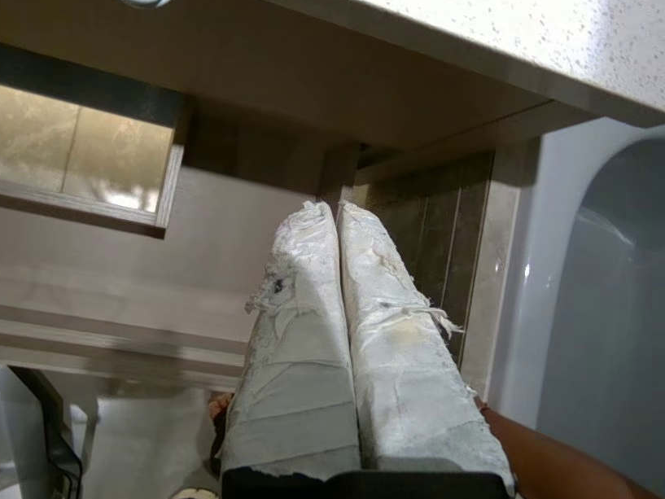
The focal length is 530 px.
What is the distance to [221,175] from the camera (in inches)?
33.87

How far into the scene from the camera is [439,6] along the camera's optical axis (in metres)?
0.370

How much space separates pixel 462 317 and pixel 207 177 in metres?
0.457

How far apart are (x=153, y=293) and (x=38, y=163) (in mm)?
261

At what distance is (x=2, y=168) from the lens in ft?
2.384

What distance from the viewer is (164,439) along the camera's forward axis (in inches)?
40.78

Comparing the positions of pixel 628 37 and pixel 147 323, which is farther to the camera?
pixel 147 323

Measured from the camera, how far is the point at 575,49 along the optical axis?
0.413 metres

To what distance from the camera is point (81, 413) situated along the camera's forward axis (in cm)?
99.1

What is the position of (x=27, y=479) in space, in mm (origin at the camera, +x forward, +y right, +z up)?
(758, -470, -355)

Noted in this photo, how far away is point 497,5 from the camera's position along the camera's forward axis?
0.389 m

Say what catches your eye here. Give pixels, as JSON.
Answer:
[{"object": "bathtub", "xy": [662, 299]}]

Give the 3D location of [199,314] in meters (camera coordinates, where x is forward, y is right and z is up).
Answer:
(0.841, -0.221, -0.106)

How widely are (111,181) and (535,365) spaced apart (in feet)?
2.173

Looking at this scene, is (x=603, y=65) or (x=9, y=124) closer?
(x=603, y=65)

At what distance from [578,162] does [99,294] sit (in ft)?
2.354

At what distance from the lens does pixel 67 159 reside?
0.764 meters

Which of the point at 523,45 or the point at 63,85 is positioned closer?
the point at 523,45
